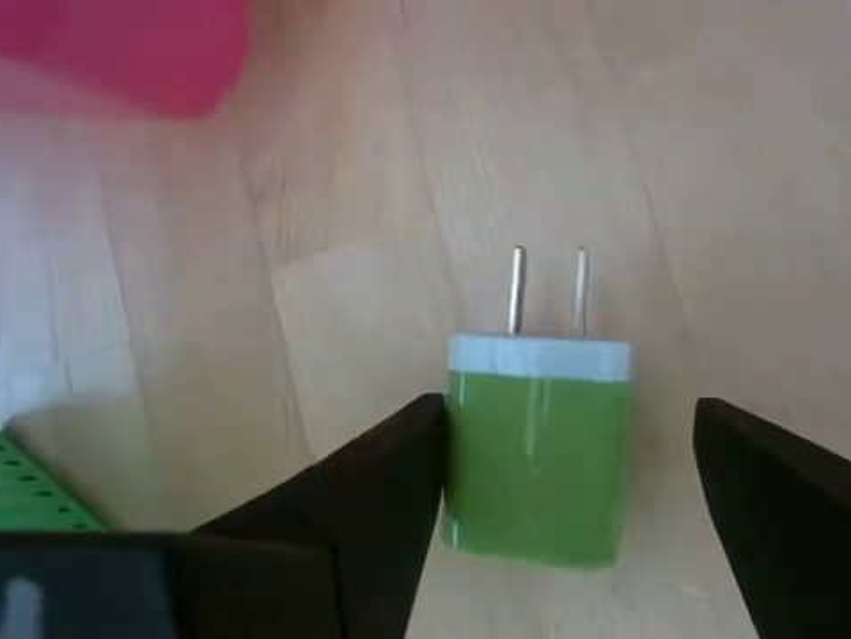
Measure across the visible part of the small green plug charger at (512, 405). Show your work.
Real size ~ 3.1 cm
Edges: (448, 402), (628, 412)
Size in the image = sqrt((628 - 448)**2 + (412 - 402)**2) = 180 px
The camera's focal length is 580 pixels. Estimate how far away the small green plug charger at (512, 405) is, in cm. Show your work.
Distance from the camera = focal length * real size / size in the image = 580 * 3.1 / 180 = 10.0 cm
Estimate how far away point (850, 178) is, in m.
0.110
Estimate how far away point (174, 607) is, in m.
0.037
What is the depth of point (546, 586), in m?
0.123
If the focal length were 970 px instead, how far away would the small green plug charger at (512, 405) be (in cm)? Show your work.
Distance from the camera = focal length * real size / size in the image = 970 * 3.1 / 180 = 16.7 cm
